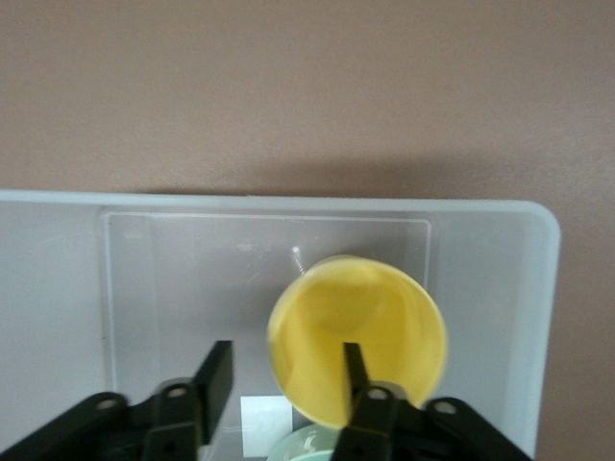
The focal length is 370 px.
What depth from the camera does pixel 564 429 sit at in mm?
255

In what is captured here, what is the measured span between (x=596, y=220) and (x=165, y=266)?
0.920 feet

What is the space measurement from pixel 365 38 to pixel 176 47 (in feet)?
0.381

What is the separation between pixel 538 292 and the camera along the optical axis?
6.58 inches

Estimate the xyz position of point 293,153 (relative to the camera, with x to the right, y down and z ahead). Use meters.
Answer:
(-0.011, -0.051, 0.233)

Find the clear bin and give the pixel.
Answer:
(538, 288)

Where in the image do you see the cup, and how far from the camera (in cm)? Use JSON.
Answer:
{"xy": [358, 327], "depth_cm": 22.5}

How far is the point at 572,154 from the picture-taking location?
234mm

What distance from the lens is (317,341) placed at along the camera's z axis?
0.692ft

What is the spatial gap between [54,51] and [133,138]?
0.070 metres

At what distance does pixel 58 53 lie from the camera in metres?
0.226

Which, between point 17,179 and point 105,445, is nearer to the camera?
point 105,445

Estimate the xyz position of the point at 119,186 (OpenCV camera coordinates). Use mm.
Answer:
(-121, -30, 234)

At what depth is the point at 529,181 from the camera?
23.6cm

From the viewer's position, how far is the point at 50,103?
229 mm

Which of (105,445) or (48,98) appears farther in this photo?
(48,98)

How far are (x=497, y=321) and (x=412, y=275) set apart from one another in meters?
0.065

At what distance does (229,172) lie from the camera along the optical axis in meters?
0.234
